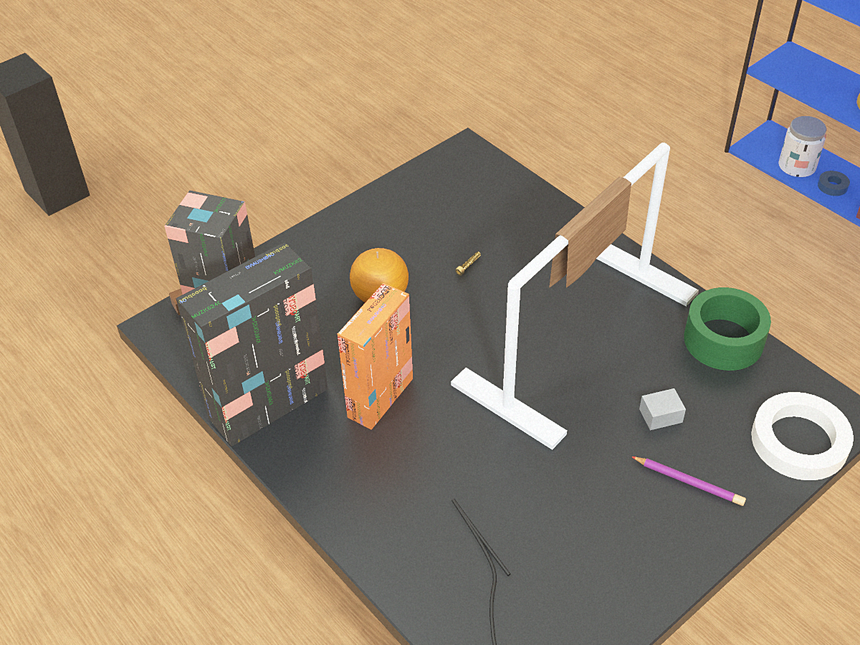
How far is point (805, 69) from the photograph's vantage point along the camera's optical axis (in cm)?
255.9

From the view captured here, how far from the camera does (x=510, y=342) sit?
1.293 m

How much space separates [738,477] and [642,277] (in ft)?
1.097

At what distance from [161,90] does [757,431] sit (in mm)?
2099

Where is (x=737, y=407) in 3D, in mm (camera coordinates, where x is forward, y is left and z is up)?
(1395, -387, -107)

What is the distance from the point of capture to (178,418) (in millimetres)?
2212

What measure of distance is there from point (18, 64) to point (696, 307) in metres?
1.690

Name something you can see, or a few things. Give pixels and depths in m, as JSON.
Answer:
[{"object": "block", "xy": [662, 409], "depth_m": 1.361}]

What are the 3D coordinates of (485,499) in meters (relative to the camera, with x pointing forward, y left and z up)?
(1.310, -0.066, -0.209)

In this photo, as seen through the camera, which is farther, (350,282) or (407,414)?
(350,282)

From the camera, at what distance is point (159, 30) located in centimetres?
315.0

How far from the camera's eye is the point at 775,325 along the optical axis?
2.349m

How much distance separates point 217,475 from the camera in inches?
83.39

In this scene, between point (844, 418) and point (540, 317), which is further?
point (540, 317)

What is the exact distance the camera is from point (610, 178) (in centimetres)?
267.9

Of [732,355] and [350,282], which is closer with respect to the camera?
[732,355]

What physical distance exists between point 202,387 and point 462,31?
6.630ft

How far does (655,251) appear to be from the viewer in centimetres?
250.6
